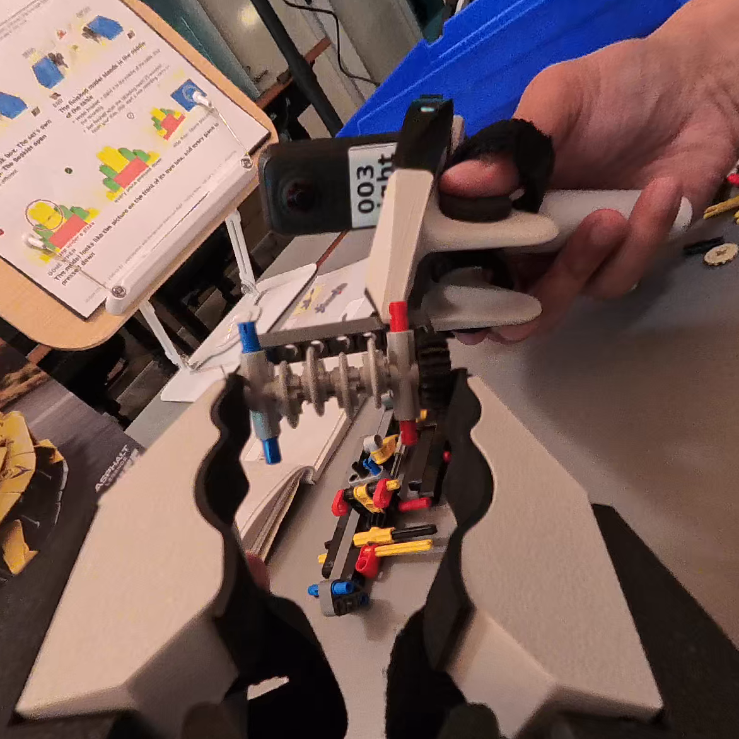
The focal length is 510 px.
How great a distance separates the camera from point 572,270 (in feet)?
0.74

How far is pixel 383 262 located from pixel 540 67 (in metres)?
0.34

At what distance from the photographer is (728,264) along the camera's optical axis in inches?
9.94

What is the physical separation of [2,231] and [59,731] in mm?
522

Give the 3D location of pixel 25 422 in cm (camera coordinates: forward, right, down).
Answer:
(40.0, -28.2, 4.6)

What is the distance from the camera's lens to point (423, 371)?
0.449 ft

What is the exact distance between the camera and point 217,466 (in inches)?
3.89

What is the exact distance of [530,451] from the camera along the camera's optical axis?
0.10m

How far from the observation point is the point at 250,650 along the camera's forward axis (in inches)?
2.82

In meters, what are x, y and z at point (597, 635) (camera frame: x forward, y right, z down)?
(0.066, 0.031, 0.037)

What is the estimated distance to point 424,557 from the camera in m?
0.22

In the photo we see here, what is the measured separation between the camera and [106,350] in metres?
2.05

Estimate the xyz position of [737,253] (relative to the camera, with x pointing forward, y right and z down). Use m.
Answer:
(0.253, 0.168, -0.049)

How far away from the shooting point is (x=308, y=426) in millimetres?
360
